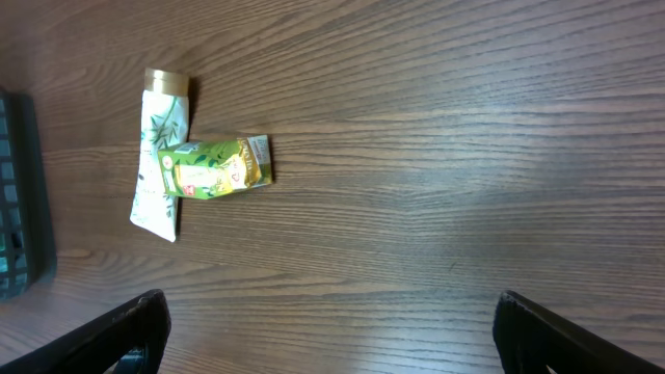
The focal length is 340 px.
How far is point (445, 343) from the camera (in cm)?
30.7
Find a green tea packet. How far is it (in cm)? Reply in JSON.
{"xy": [211, 170], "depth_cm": 35.4}
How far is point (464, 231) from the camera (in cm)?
29.7
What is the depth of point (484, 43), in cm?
28.5
